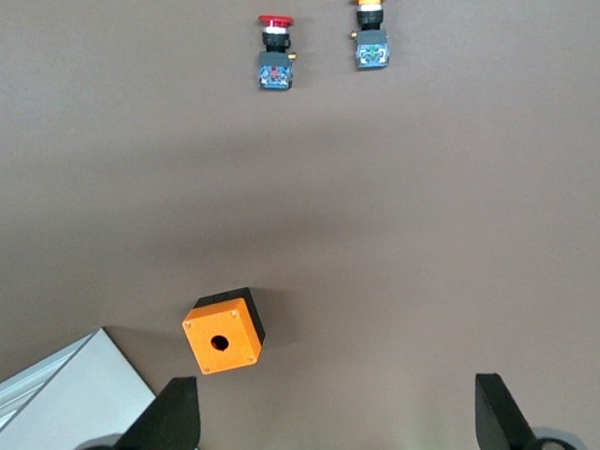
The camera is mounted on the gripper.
Ignoring sideways offset, the orange box at [223, 326] is ahead of the fingertips along the gripper's axis by 393 millimeters.
To reach the orange box at [223, 326], the hand has to go left.
